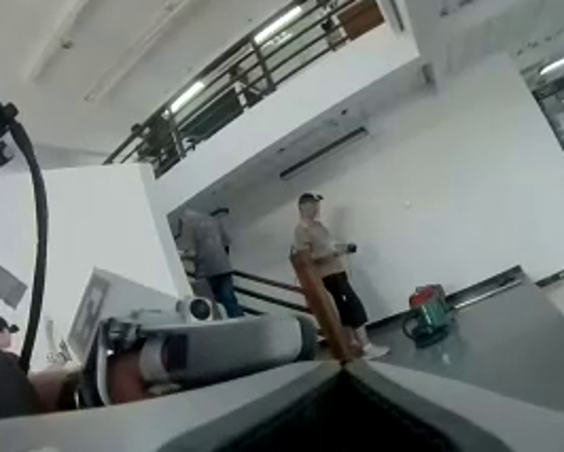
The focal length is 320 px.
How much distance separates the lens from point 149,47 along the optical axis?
563.0cm

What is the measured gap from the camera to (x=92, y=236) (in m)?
1.912

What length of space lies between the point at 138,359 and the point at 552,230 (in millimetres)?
4050

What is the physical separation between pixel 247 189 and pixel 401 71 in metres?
2.689

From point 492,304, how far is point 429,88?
8.556 feet

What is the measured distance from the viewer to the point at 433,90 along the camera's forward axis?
3.356 metres

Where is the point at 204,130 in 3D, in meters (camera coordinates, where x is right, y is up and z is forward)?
(-0.999, 1.190, 3.996)

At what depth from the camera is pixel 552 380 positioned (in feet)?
4.018

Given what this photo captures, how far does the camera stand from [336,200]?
13.144 feet

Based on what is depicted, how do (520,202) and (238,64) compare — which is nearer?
(520,202)

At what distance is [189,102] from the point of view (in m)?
4.018

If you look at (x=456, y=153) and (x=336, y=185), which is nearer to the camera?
(x=456, y=153)

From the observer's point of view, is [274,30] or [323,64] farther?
[274,30]

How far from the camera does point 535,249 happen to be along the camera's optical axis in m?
2.914

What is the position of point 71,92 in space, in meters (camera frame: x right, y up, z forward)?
(-4.461, 2.653, 5.988)

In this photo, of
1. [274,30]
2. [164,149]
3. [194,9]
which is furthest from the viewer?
[194,9]

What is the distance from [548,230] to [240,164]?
3535 mm

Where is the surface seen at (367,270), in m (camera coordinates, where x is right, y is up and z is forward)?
(1.056, -0.565, 3.872)

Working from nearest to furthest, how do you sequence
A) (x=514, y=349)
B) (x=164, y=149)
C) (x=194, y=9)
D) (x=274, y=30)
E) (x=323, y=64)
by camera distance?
(x=514, y=349) < (x=323, y=64) < (x=274, y=30) < (x=164, y=149) < (x=194, y=9)

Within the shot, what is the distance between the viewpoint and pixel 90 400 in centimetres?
21.3

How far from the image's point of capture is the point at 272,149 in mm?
3348

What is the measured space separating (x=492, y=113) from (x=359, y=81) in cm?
176.4

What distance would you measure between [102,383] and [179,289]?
1.656 m
